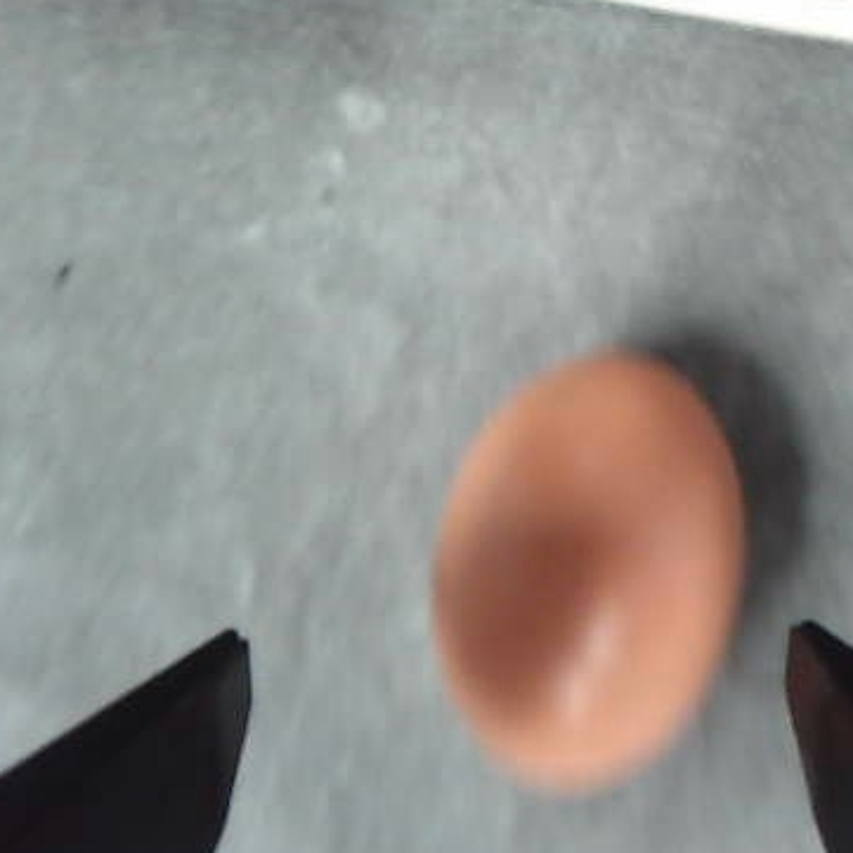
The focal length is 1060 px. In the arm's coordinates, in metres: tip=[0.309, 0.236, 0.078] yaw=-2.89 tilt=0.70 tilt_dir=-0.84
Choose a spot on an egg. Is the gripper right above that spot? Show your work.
Egg: pixel (589, 549)
Going straight down, the gripper lands at: (568, 661)
Offset right in the picture: about 0.003 m
Offset up in the picture: about 0.014 m
Picture right, in the arm's axes = (cos(yaw), sin(yaw)) = (cos(-2.89), sin(-2.89)) = (-0.969, -0.249)
Picture up, in the arm's axes = (-sin(yaw), cos(yaw)) = (0.249, -0.969)
Move = offset right * picture right + offset up * picture up = 0.003 * (-0.969, -0.249) + 0.014 * (0.249, -0.969) = (0.001, -0.014) m
Target = tip + move = (0.309, 0.236) + (0.001, -0.014) = (0.310, 0.222) m
Length of the move = sqrt(0.001^2 + (-0.014)^2) = 0.014 m
Lined up (within 0.02 m)? 0.014 < 0.02, so yes
